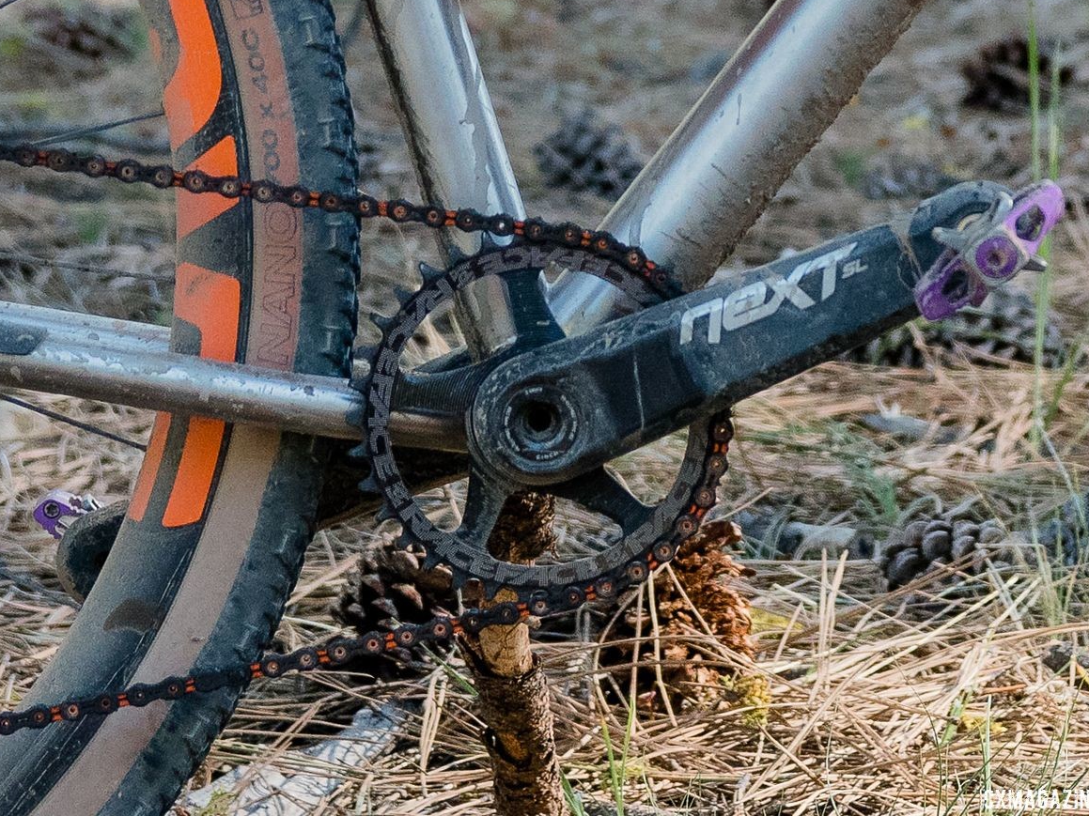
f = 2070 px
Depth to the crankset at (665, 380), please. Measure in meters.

Estimated at 0.726 meters.

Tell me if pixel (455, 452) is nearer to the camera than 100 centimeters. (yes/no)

yes

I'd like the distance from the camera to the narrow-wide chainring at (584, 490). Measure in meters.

0.745 meters or so.

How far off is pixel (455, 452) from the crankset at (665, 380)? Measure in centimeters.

It comes to 8.2 centimeters.

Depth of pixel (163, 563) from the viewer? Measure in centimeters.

75.1 centimeters.

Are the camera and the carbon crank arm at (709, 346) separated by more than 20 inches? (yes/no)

yes

